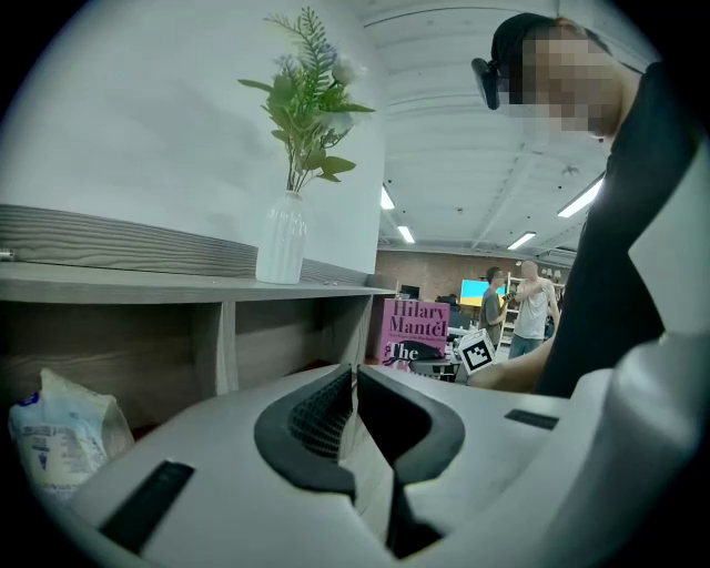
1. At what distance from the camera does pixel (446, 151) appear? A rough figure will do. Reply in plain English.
That's 1436 millimetres.
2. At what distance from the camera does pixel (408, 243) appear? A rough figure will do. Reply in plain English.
That's 4301 millimetres.
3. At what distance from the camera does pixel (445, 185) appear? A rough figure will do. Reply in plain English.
That's 2114 millimetres.
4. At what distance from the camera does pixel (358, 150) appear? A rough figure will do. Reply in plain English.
That's 506 millimetres.
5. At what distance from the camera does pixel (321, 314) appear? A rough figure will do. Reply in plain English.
That's 432 millimetres.
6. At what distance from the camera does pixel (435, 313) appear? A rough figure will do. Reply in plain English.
That's 385 millimetres.
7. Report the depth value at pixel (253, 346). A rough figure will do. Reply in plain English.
Roughly 265 millimetres.
